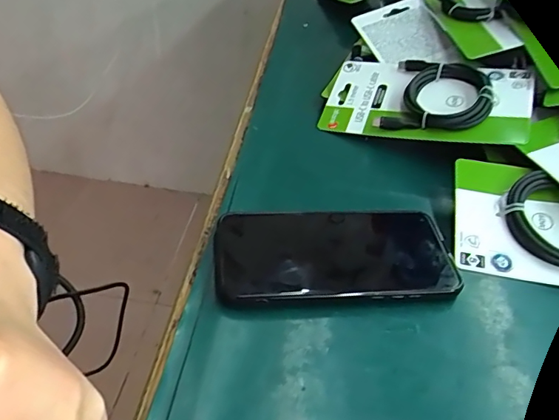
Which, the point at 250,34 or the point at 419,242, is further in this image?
the point at 250,34

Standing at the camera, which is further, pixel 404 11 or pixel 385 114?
pixel 404 11

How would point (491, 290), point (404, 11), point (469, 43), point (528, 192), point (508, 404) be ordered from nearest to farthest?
point (508, 404), point (491, 290), point (528, 192), point (469, 43), point (404, 11)

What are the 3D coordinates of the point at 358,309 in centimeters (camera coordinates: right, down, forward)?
(5.0, 6.3, 31.5)

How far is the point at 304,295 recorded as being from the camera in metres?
0.31

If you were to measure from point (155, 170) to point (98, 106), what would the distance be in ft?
0.80

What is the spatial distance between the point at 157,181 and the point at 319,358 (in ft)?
4.36

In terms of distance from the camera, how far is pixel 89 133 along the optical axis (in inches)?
59.65

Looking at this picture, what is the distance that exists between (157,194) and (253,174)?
1.05 m

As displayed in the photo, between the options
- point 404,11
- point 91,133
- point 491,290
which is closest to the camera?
point 491,290

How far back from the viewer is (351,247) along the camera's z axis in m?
0.35

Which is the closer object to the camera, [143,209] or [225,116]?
[225,116]

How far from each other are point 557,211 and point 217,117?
1.10 metres

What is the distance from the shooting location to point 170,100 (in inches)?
55.67

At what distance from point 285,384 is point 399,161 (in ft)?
0.88

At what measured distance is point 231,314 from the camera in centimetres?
30.6

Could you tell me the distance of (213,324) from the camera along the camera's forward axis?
11.78 inches

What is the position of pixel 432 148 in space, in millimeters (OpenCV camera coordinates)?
(138, -55, 452)

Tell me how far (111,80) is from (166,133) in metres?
0.21

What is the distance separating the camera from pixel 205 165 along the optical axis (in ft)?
4.81

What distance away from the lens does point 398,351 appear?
0.969 feet

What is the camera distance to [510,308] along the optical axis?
1.075ft

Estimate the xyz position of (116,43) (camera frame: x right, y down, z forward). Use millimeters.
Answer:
(-443, -453, 1355)
